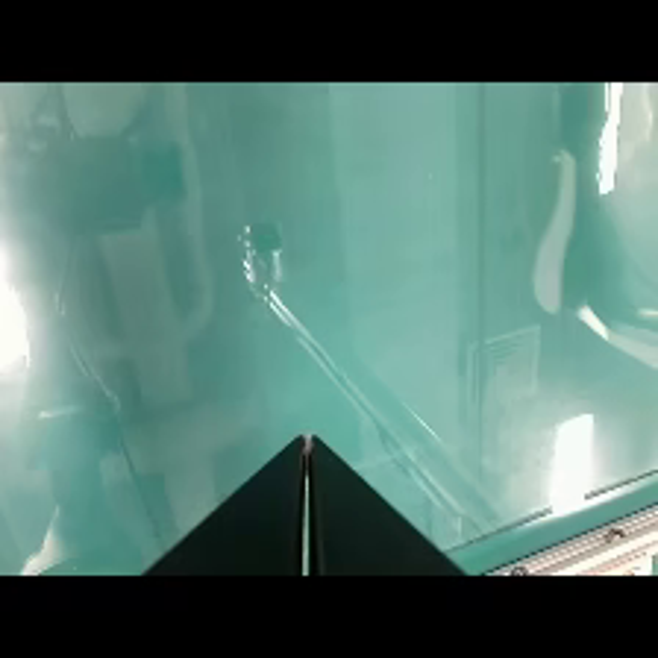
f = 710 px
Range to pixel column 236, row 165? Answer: 26.7 centimeters
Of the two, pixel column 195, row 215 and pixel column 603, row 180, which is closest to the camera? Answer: Pixel column 195, row 215
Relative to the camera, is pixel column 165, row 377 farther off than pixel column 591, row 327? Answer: No
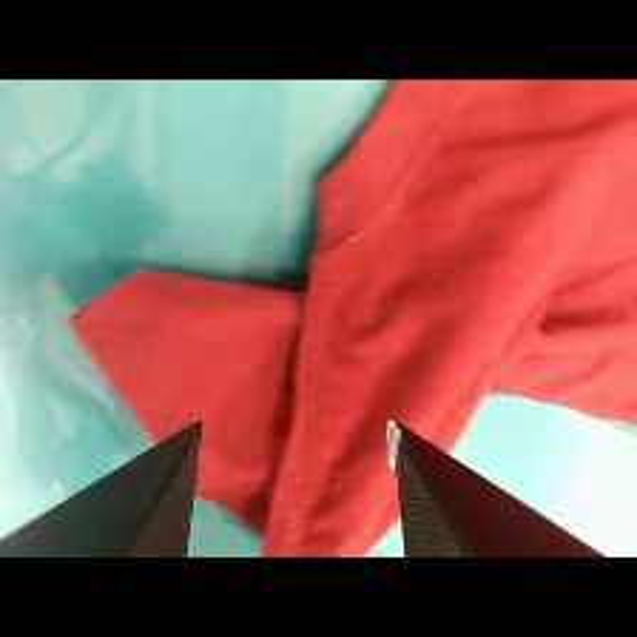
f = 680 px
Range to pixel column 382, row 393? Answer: 29.6 centimeters
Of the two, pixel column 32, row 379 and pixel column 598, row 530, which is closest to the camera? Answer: Pixel column 32, row 379
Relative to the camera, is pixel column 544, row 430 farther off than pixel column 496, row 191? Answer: Yes
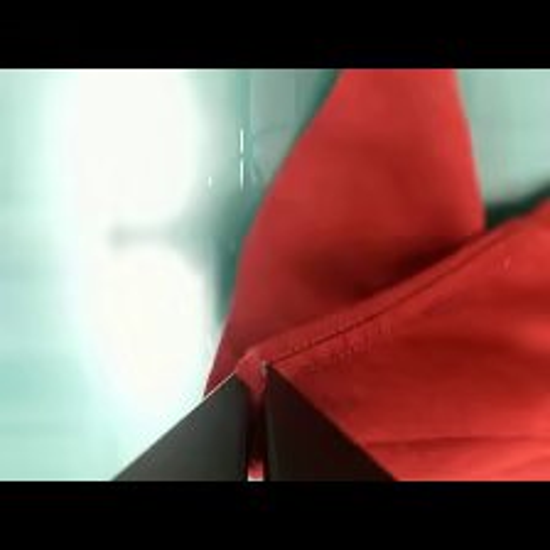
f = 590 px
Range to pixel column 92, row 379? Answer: 23.1 centimeters
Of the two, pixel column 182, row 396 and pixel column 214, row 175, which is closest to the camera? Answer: Pixel column 214, row 175
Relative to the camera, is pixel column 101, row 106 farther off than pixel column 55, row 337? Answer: No
